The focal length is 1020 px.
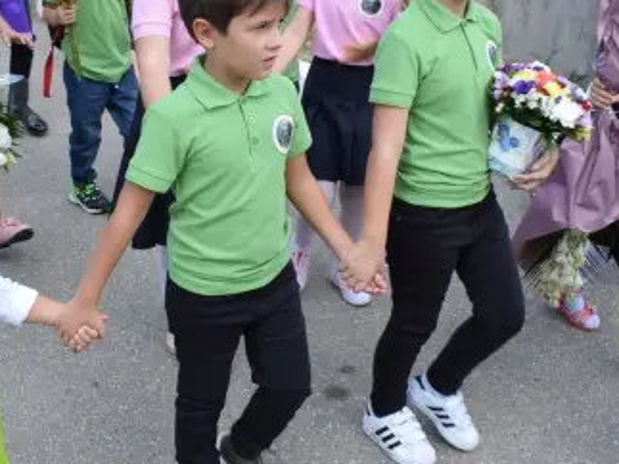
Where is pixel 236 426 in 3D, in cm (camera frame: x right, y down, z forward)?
(-22, 58, 302)

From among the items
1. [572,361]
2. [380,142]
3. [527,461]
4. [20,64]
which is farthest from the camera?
[20,64]

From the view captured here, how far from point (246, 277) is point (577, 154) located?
1606 millimetres

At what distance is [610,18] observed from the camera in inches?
143

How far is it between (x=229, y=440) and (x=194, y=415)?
0.33 meters

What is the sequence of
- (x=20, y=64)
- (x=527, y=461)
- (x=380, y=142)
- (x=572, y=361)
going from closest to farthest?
(x=380, y=142) < (x=527, y=461) < (x=572, y=361) < (x=20, y=64)

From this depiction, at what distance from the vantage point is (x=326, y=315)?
4159 mm

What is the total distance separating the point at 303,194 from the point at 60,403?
4.23 feet

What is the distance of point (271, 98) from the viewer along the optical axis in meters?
2.58

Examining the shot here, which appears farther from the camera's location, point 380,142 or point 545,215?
point 545,215

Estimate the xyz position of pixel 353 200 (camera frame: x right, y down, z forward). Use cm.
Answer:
(17, -12, 396)

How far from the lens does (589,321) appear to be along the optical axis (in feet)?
13.6

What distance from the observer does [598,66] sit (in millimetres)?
3761

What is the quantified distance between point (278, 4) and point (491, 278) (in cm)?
112

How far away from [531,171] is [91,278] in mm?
1282

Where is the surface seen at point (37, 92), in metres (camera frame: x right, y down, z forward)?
(-1.74, -0.89, 6.40)

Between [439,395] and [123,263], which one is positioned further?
[123,263]

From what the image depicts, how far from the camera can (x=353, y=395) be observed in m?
3.61

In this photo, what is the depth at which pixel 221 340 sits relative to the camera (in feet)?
8.78

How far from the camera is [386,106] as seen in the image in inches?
109

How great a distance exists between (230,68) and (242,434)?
3.66ft

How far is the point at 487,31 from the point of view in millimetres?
2961

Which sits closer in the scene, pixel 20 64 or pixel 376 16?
pixel 376 16
